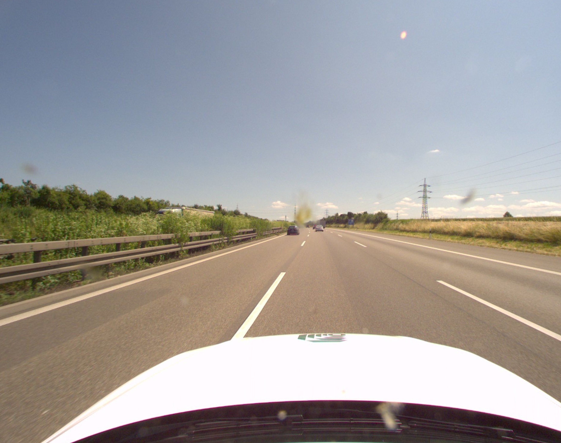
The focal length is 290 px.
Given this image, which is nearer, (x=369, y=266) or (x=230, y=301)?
(x=230, y=301)

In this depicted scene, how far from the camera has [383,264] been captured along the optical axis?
34.2 ft

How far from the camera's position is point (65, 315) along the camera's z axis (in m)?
5.55

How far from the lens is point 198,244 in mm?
15456

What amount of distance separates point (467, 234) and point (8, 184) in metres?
48.0

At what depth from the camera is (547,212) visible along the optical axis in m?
24.4

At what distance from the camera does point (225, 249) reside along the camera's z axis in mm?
17634

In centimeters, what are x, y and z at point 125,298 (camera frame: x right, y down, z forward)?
(-320, 160, 665)

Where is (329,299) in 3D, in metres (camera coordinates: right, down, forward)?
(1.01, 1.56, 5.79)

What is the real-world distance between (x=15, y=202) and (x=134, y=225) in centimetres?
3375

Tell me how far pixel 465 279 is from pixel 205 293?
21.7 ft

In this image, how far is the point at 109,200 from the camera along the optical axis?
48.8m

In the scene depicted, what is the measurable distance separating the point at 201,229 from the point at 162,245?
5.48 m

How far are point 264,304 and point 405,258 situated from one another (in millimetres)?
8671

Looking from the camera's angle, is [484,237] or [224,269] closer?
[224,269]

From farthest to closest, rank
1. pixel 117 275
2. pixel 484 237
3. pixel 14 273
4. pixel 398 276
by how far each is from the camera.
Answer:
pixel 484 237, pixel 117 275, pixel 398 276, pixel 14 273

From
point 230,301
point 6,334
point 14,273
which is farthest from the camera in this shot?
point 14,273

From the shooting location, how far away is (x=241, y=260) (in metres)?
12.8

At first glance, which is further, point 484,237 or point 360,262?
point 484,237

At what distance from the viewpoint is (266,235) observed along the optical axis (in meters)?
34.4

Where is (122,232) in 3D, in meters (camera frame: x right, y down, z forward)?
(-6.12, 0.43, 12.45)

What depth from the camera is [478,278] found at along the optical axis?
728cm

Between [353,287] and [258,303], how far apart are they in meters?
2.37
